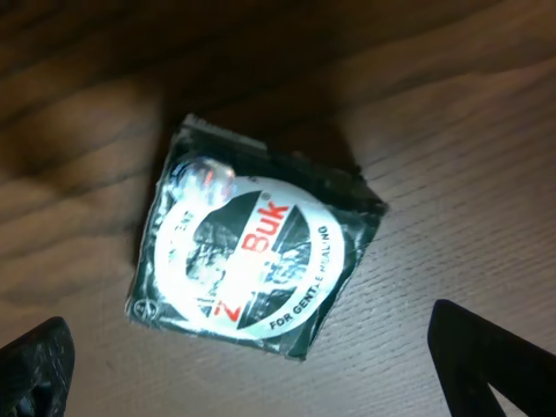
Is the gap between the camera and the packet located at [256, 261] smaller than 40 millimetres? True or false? false
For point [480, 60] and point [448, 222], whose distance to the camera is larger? point [448, 222]
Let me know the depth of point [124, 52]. 103 millimetres
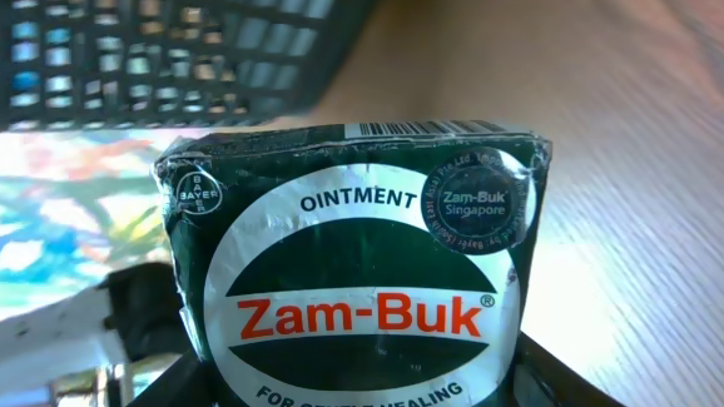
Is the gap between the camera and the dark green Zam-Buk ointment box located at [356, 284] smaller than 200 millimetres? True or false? true
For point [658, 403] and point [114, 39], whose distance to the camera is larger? point [114, 39]
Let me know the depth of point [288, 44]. 333 millimetres
